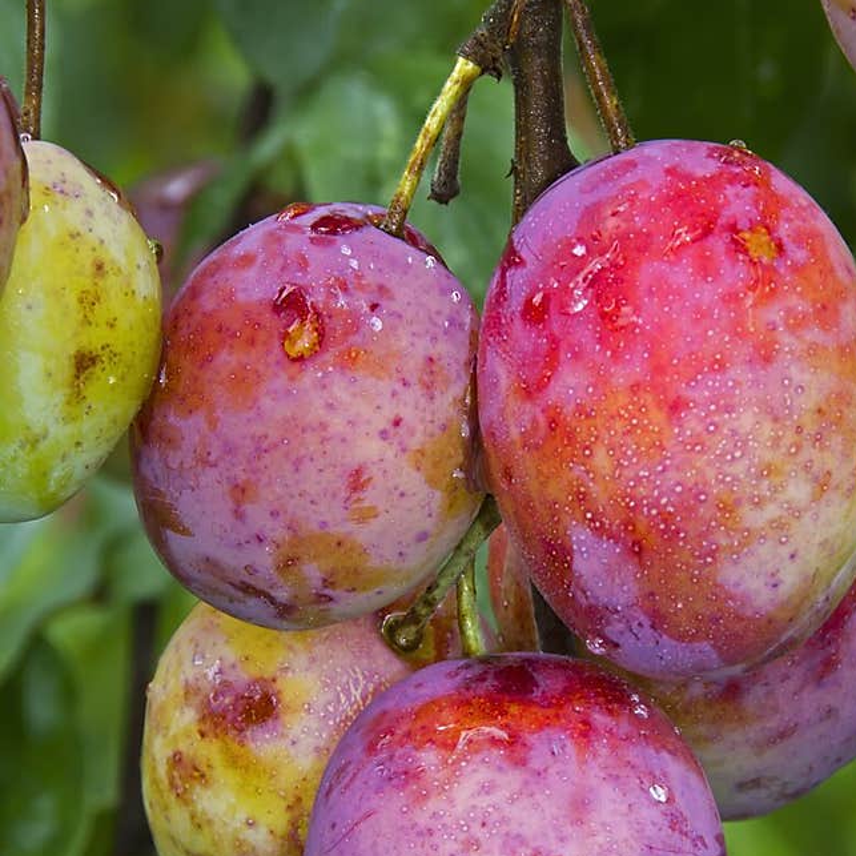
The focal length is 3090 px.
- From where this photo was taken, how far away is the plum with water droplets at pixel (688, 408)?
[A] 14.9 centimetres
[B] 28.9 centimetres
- B
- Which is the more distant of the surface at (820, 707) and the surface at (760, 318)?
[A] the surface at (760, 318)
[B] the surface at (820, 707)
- B
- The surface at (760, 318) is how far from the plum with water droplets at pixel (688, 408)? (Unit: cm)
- 1.1 centimetres
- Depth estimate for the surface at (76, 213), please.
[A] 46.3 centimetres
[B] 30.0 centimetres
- B
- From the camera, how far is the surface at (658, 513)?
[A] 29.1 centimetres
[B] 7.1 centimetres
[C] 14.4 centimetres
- A
